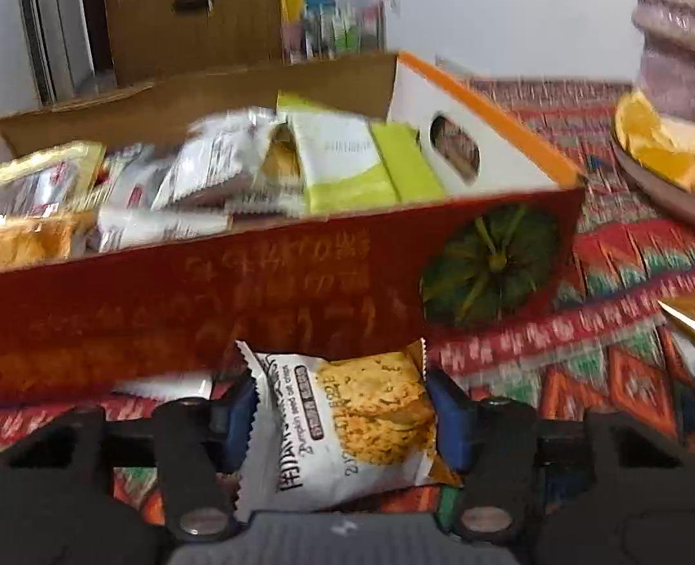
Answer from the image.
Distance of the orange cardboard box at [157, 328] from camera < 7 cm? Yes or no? No.
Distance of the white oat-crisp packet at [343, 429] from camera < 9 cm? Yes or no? No.
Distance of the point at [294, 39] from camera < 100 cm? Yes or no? No.
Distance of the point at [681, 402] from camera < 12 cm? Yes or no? No.
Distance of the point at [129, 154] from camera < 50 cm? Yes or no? Yes.
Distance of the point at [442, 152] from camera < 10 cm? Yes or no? No.
